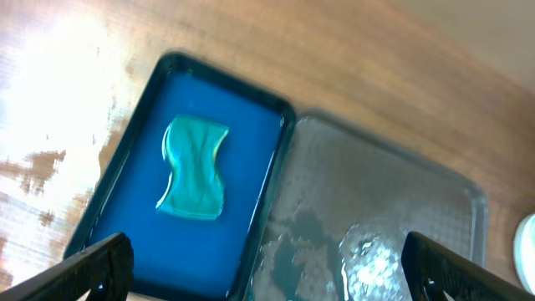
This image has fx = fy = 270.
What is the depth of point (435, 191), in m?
0.466
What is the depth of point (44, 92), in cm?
30.9
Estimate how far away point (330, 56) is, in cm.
45.2
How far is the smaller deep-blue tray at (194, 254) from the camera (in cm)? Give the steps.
True size ≈ 19.2 cm
Edges: (116, 150), (265, 223)
Apparent size = √((265 - 116)² + (223 - 150)²) = 166 px
Distance = focal length × true size / apparent size = 270 × 19.2 / 166 = 31.2 cm
